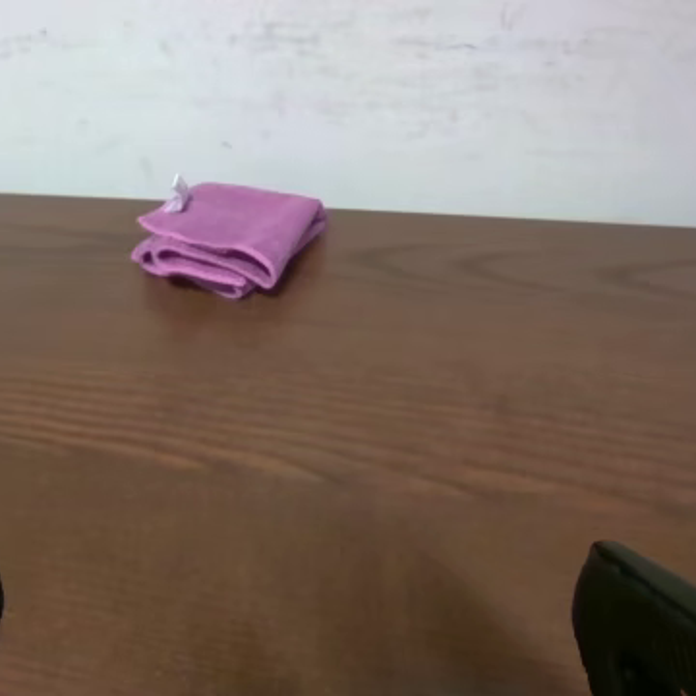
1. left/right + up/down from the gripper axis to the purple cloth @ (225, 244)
left 0.042 m, then down 0.059 m
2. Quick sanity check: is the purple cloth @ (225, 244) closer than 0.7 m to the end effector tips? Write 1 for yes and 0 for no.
1
